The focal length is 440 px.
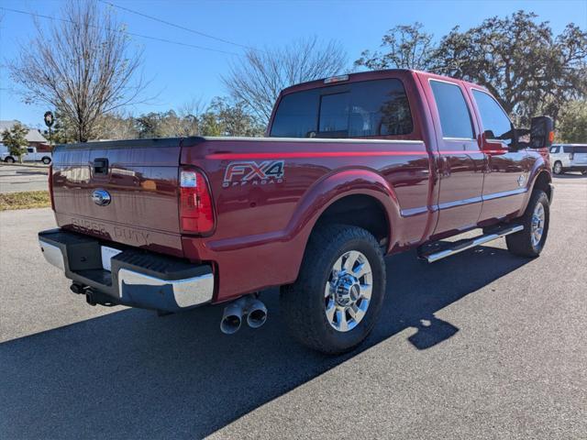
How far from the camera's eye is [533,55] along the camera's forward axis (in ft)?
102

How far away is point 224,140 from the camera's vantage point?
230 cm

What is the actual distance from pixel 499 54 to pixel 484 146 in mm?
32360

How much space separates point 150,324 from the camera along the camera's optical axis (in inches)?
145

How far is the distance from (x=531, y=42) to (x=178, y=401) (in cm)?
3650

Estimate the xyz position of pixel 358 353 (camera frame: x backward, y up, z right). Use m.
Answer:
(-3.13, -0.95, 0.46)

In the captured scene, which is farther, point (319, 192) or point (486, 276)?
point (486, 276)

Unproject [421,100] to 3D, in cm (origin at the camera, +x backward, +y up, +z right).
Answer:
(-376, 103, 110)

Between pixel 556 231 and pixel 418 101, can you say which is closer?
pixel 418 101

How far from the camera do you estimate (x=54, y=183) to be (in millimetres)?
3412

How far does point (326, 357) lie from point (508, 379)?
3.79ft

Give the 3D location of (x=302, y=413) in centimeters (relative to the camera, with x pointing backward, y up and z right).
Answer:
(-242, -107, 5)

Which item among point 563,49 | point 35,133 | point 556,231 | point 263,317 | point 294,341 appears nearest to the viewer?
point 263,317

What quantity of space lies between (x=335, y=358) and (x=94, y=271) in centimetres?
174

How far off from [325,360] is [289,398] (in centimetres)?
51

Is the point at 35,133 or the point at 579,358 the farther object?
the point at 35,133

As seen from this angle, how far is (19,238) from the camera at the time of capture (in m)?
6.91

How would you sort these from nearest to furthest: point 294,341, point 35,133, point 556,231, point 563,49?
point 294,341 → point 556,231 → point 563,49 → point 35,133

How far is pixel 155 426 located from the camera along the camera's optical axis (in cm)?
231

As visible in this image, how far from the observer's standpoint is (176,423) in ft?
7.68

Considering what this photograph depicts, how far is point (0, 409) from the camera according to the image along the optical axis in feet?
8.10

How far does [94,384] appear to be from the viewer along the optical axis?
8.98 feet

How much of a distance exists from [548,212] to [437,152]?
3.16 meters
